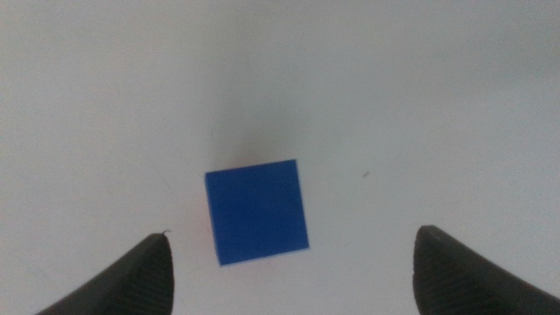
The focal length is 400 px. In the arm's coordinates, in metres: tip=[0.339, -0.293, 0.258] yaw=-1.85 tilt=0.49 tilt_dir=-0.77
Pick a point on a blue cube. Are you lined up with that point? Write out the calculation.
Blue cube: pixel (258, 211)
Spot straight below the gripper: (246, 227)
Offset right in the picture ≈ 0.007 m
Offset up in the picture ≈ 0.008 m
Picture right, in the arm's axes = (cos(yaw), sin(yaw)) = (cos(-1.85), sin(-1.85)) = (-0.276, -0.961)
Picture up, in the arm's axes = (-sin(yaw), cos(yaw)) = (0.961, -0.276)
Move = offset right × picture right + offset up × picture up = 0.007 × (-0.276, -0.961) + 0.008 × (0.961, -0.276) = (0.006, -0.009) m
Target = tip + move = (0.339, -0.293) + (0.006, -0.009) = (0.345, -0.302) m
Distance to move = √(0.006² + (-0.009)²) = 0.011 m
Lined up (within 0.02 m)? 0.011 < 0.02, so yes
